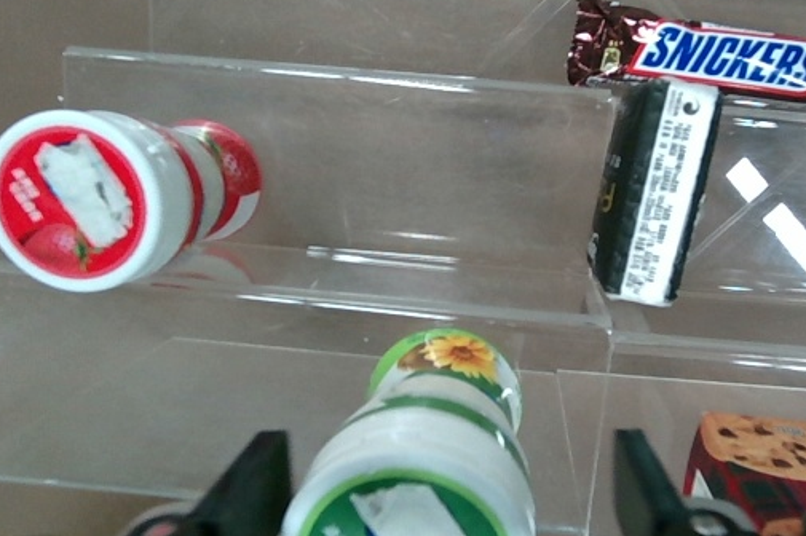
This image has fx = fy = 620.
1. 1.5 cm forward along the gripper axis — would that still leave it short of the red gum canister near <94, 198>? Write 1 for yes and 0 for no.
1
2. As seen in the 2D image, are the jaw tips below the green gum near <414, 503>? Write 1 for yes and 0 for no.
0
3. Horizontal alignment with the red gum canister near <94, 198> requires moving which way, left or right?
left
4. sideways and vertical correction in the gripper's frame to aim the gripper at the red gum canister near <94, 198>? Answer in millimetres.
107 left, 60 up
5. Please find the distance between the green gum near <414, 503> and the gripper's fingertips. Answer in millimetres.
33
